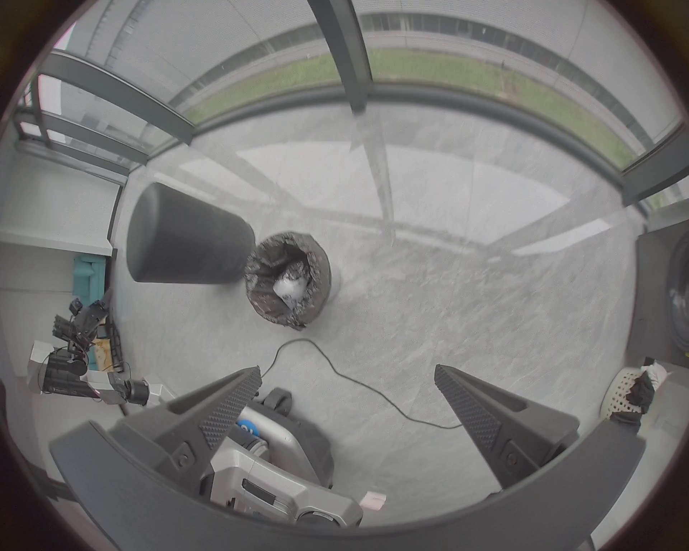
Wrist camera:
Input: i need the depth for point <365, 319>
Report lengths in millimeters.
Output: 608 millimeters.
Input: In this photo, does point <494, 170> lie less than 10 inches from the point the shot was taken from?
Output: No.
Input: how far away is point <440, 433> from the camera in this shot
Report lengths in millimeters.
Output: 508 millimeters.
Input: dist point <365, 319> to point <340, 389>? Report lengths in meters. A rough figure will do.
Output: 0.29 meters.
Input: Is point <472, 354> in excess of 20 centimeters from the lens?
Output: Yes.
